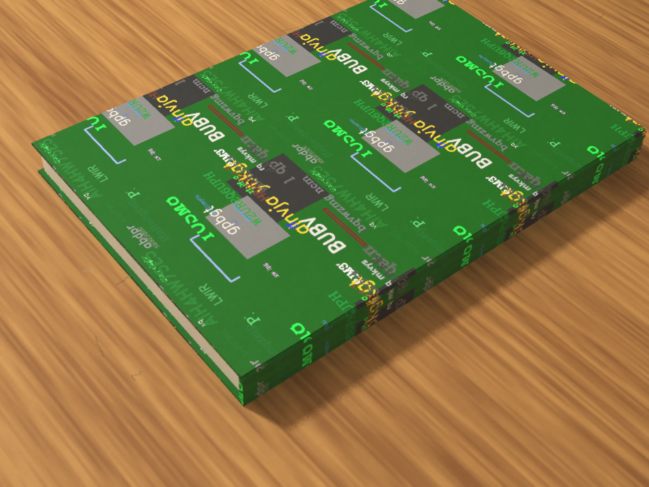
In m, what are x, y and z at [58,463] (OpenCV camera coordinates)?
(-0.076, 0.063, 0.274)

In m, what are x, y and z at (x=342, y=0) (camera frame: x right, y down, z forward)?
(0.008, -0.112, 0.443)

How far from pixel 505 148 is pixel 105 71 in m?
0.168

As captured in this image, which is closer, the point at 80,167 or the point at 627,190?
the point at 80,167

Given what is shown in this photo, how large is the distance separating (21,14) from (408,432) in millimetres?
263

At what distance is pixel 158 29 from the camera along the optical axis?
421 mm

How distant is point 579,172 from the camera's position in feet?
1.143

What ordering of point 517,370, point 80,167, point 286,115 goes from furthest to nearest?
point 286,115 → point 80,167 → point 517,370

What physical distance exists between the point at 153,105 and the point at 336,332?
0.401 ft

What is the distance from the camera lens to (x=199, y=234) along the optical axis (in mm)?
318

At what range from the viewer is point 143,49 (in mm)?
411

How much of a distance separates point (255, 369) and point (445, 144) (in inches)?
4.77

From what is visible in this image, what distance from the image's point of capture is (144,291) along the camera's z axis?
0.317 metres

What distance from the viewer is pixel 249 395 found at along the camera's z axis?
0.288 m

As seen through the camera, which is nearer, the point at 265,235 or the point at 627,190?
the point at 265,235

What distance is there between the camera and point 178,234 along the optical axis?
317 mm

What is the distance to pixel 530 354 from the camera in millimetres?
307

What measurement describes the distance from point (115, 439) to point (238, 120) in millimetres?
133

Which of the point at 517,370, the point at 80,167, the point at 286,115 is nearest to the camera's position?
the point at 517,370

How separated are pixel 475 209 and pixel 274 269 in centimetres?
7.5

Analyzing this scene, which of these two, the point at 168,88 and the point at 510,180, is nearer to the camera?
the point at 510,180

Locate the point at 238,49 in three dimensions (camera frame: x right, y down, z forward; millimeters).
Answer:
(-37, -84, 414)

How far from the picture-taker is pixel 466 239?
32.2 centimetres
